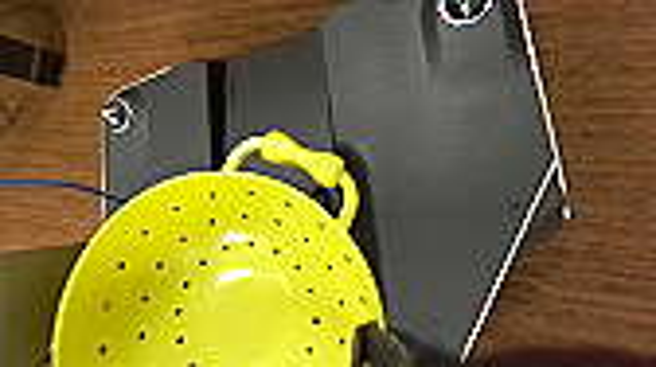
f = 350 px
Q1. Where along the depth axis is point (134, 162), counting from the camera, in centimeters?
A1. Somewhere near 56.7 cm.

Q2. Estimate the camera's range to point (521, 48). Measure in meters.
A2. Roughly 0.370 m from the viewpoint.

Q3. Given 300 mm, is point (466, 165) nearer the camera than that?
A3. no

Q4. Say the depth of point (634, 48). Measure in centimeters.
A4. Roughly 44.8 cm.

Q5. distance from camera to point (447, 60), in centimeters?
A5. Looks like 39.7 cm.

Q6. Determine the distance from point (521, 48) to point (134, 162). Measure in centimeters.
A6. approx 56.0 cm

